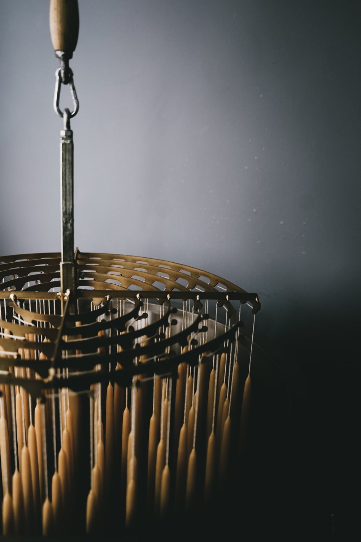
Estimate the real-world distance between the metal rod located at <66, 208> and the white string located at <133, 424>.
35.9 centimetres
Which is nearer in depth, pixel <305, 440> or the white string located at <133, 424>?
the white string located at <133, 424>
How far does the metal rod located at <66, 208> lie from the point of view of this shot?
76.9 centimetres
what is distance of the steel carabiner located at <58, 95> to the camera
69.6 centimetres
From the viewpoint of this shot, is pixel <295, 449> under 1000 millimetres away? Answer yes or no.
yes
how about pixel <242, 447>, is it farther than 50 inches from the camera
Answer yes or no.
no
